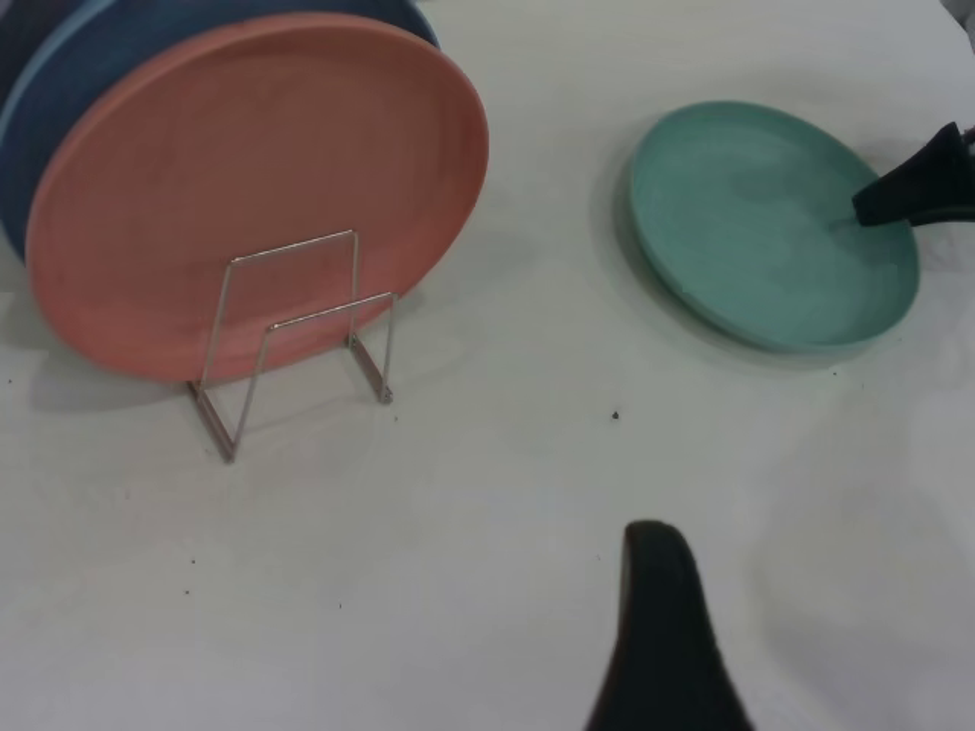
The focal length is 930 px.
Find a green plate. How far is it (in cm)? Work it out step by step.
Location: (742, 189)
Edge pixels: (642, 143), (903, 317)
Span in the image = sqrt((903 - 642)^2 + (317 - 143)^2) = 314 px
Real span ≈ 19.2 cm
Depth = focal length * real span / span in the image = 930 * 19.2 / 314 = 56.9 cm
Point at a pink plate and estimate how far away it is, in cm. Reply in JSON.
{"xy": [279, 130], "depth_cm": 37.7}
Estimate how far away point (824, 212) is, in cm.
61.7
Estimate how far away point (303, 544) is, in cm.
43.0
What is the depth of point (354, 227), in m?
0.451
